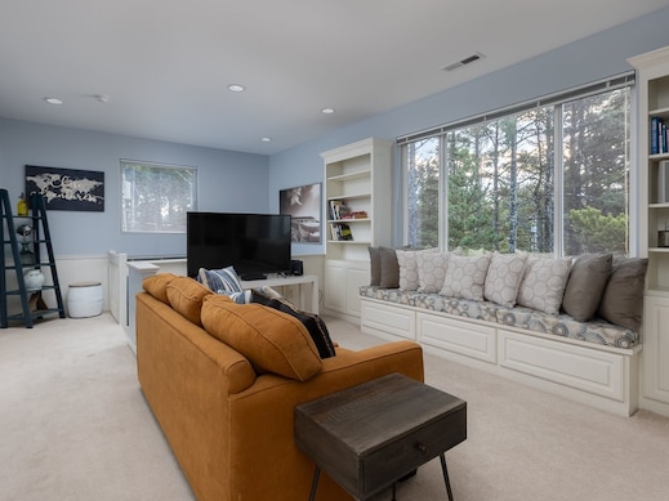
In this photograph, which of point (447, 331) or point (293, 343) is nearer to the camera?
point (293, 343)

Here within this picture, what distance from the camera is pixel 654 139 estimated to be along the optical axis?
7.70 ft

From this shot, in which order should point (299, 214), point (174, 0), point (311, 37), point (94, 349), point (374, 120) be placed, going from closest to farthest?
point (174, 0)
point (311, 37)
point (94, 349)
point (374, 120)
point (299, 214)

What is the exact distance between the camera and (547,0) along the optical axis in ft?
7.69

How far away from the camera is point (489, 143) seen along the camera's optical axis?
3.57 m

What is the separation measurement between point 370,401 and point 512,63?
320cm

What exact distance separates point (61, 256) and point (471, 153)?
17.3 ft

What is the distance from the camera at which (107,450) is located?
1965mm

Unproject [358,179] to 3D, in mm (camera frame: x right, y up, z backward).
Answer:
(327, 928, -4906)

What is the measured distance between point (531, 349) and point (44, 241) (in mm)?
5505

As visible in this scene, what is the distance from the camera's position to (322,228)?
564 cm

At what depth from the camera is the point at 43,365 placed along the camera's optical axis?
3.21 meters

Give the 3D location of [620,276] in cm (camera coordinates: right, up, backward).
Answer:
(182, -16, -235)

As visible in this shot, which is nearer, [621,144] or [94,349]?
[621,144]

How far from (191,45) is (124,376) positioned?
102 inches

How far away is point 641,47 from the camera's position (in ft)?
8.28

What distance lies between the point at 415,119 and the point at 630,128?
6.71 feet

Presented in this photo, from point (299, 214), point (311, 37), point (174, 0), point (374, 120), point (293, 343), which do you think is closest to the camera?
point (293, 343)

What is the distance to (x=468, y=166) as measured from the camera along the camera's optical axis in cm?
376

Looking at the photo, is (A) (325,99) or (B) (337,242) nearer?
(A) (325,99)

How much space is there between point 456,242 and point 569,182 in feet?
3.84

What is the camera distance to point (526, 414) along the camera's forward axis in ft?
7.57

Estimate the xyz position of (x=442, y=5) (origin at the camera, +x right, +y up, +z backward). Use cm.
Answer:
(70, 159, -240)
